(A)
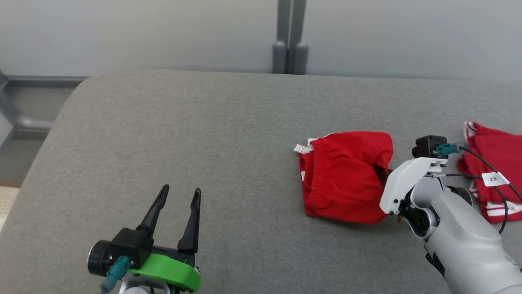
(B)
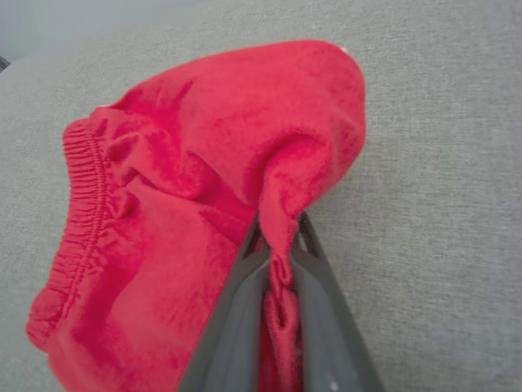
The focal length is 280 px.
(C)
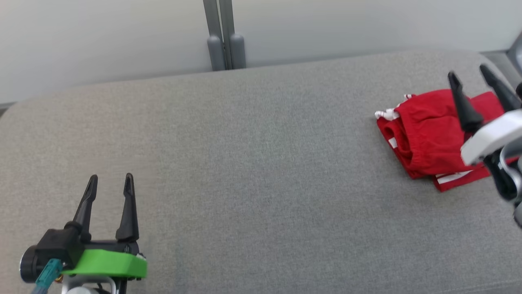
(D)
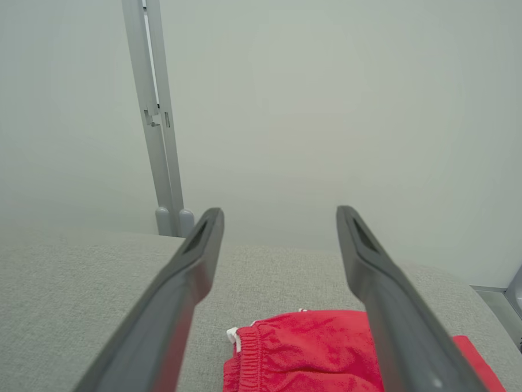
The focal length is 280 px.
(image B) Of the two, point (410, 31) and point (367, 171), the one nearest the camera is point (367, 171).
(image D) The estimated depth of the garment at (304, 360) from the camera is twenty-three centimetres.
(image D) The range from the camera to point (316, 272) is forty-two centimetres.
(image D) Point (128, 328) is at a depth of seven centimetres.
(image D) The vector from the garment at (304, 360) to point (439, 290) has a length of twenty-eight centimetres.
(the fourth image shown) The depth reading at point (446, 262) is seventy-seven centimetres.
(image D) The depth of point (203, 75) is sixty-two centimetres.
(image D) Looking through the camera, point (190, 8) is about fifty-six centimetres away.
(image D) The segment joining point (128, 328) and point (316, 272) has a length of thirty-eight centimetres.
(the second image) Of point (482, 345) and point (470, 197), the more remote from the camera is point (470, 197).
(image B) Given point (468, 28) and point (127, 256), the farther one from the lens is point (468, 28).
